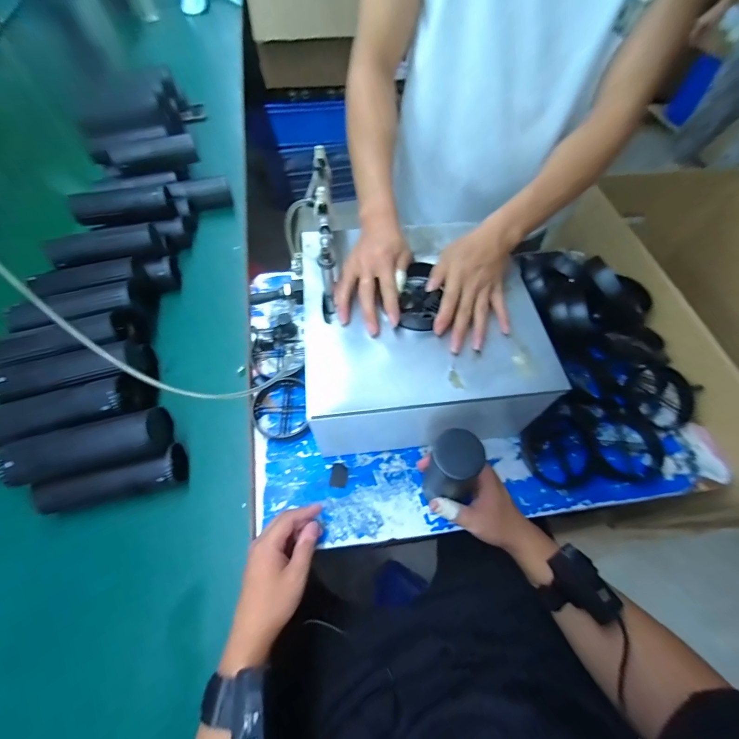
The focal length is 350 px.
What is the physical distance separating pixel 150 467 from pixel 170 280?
0.34m

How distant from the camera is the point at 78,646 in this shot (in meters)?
0.41

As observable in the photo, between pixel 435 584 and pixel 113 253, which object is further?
pixel 113 253

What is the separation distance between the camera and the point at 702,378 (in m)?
0.60

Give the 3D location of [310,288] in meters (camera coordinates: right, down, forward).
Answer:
(-0.080, -0.110, 0.477)

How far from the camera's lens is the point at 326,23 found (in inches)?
53.05

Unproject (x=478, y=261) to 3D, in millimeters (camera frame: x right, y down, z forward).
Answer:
(135, -134, 438)

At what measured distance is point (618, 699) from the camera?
0.35 metres

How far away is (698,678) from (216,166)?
1.22m

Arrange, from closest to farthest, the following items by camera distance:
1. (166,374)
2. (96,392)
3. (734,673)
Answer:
(96,392) < (166,374) < (734,673)

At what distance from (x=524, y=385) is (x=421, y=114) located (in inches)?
17.14

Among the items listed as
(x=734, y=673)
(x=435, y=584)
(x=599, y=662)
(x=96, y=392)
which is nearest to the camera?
(x=599, y=662)

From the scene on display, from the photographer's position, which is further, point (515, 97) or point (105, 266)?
point (105, 266)

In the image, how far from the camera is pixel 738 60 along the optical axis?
1.41 meters

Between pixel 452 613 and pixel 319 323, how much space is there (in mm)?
415

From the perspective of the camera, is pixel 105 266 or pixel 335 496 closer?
pixel 335 496

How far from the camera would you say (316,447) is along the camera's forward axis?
20.85 inches

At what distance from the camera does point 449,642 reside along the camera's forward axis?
435 mm

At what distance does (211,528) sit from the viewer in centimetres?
47.6

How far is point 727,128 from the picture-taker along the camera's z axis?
1.59m

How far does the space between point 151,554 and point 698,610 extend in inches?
67.10

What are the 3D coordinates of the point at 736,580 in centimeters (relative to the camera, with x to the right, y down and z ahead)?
(119.1, 68.3, 114.3)

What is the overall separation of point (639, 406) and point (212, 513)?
0.65 m
